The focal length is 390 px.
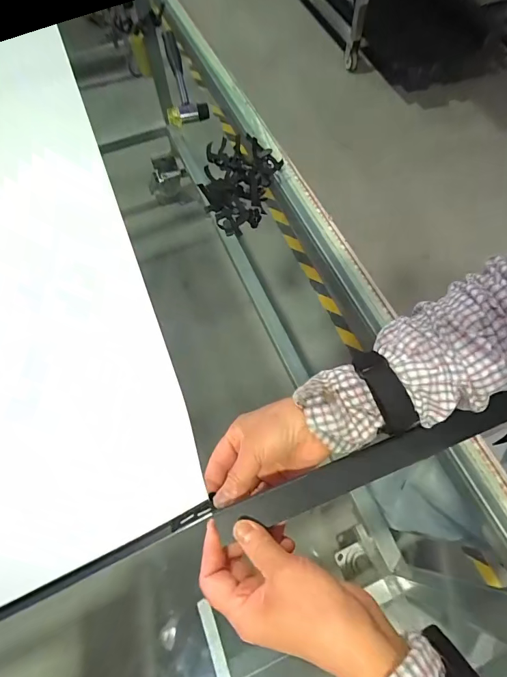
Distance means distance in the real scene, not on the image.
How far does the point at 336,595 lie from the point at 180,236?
4.898ft

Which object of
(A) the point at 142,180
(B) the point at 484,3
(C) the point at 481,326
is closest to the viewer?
(C) the point at 481,326

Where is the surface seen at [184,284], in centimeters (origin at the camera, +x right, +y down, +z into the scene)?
(-23.8, -18.8, 134.2)

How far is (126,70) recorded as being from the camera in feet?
6.286

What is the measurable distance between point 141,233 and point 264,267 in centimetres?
53.4

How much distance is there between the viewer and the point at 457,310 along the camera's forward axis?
0.304 m

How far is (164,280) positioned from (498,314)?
46.48 inches

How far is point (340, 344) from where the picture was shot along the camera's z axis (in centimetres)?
121.6

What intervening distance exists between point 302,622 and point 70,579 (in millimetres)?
200

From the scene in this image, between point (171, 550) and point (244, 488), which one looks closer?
point (244, 488)

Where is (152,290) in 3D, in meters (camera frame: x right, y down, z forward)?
(-0.353, -0.166, 1.354)

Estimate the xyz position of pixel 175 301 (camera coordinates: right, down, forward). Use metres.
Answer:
(-0.274, -0.128, 1.354)

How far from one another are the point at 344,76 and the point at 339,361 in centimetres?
156.2

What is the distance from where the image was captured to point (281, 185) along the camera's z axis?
548 mm

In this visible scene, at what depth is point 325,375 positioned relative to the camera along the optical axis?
332 millimetres

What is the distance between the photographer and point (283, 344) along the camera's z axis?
1.007 metres

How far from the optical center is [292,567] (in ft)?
0.794

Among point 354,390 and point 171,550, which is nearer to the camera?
point 354,390

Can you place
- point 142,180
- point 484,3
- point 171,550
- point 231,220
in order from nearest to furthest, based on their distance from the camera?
point 231,220 → point 171,550 → point 142,180 → point 484,3

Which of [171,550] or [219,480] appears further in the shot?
[171,550]

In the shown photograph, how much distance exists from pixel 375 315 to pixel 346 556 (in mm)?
743

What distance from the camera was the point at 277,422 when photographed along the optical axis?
312 millimetres

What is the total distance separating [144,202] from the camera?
1608mm
